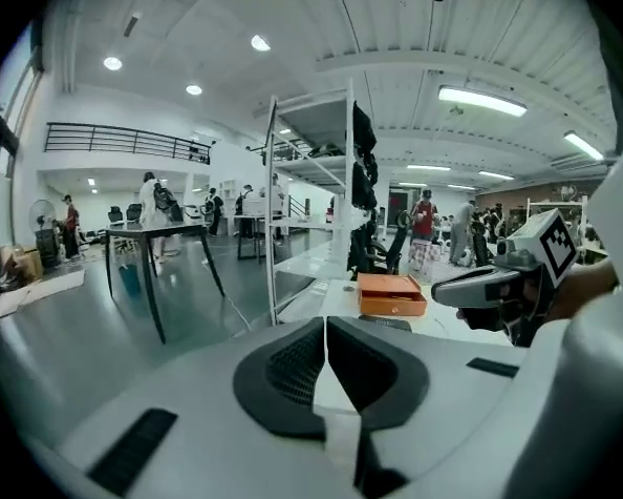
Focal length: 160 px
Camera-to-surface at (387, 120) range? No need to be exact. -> ~231 cm
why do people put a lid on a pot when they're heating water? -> a lid keeps the heat and steam in, so the water boils faster.
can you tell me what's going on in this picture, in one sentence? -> it's a wide fisheye view of a big, bright workshop-like room with people standing around, tables, a tall white shelf, and a gripper in the foreground.
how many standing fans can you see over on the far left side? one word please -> one
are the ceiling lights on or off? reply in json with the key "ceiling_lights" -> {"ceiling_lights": "on"}
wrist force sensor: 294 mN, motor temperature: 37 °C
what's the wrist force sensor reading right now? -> the wrist force sensor reads 294 mN.
